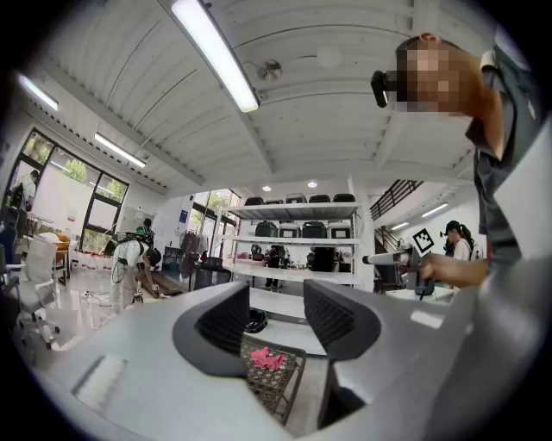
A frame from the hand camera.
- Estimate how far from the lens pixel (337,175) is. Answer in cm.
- about 204.3 cm
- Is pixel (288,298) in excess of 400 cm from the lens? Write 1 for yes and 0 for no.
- 0
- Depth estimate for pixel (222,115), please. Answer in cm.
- about 137.2 cm
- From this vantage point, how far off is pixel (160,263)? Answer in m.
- about 2.918 m
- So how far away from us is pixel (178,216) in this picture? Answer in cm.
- about 388.8 cm
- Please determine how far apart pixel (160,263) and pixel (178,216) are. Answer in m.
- about 1.700 m
